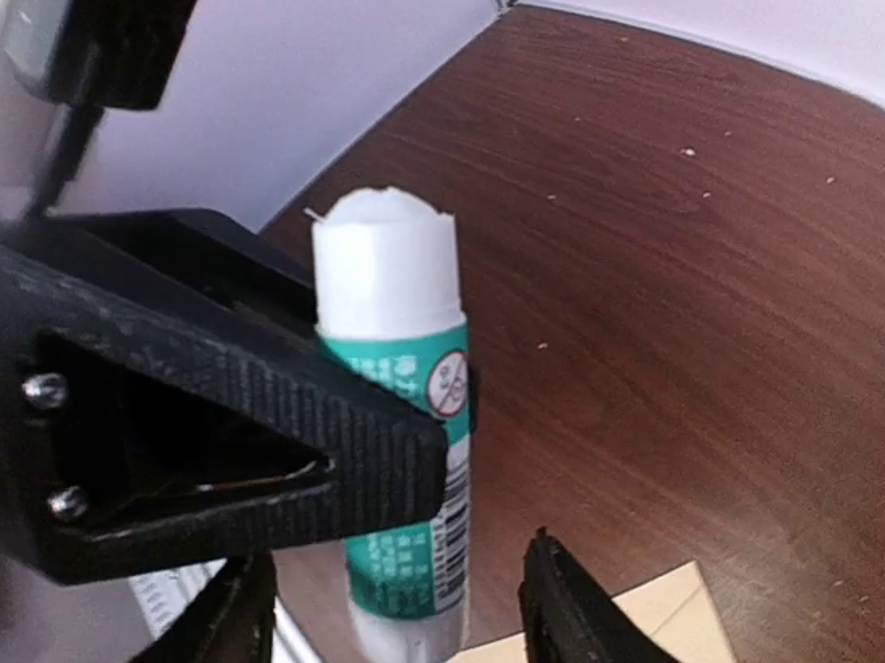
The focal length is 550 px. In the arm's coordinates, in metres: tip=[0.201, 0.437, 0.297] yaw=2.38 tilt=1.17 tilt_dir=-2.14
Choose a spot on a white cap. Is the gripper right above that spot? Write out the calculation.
White cap: at (387, 284)
Where the gripper would land: (398, 569)
Offset right in the image ≈ 0.020 m, after correcting for the viewing angle (in raw pixels, the point is left of the landing spot)
Offset up in the image ≈ 0.027 m
Image right, in the arm's axes = (cos(yaw), sin(yaw)) = (cos(2.38), sin(2.38)) = (-0.724, 0.690)
Image up, in the arm's axes = (-sin(yaw), cos(yaw)) = (-0.690, -0.724)
Move = offset right · image right + offset up · image up = 0.020 · (-0.724, 0.690) + 0.027 · (-0.690, -0.724) = (-0.033, -0.006) m
New position = tip + move = (0.201, 0.437) + (-0.033, -0.006) = (0.168, 0.431) m
Length of the move = √((-0.033)² + (-0.006)²) = 0.034 m
Lined up (within 0.02 m)? 0.034 ≥ 0.02, so no
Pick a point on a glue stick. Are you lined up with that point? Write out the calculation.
Glue stick: at (391, 317)
Where the gripper would land: (398, 569)
Offset right in the image ≈ 0.018 m
Offset up in the image ≈ 0.024 m
Image right, in the arm's axes = (cos(yaw), sin(yaw)) = (cos(2.38), sin(2.38)) = (-0.724, 0.690)
Image up, in the arm's axes = (-sin(yaw), cos(yaw)) = (-0.690, -0.724)
Move = offset right · image right + offset up · image up = 0.018 · (-0.724, 0.690) + 0.024 · (-0.690, -0.724) = (-0.030, -0.005) m
New position = tip + move = (0.201, 0.437) + (-0.030, -0.005) = (0.171, 0.432) m
Length of the move = √((-0.030)² + (-0.005)²) = 0.030 m
Lined up (within 0.02 m)? 0.030 ≥ 0.02, so no
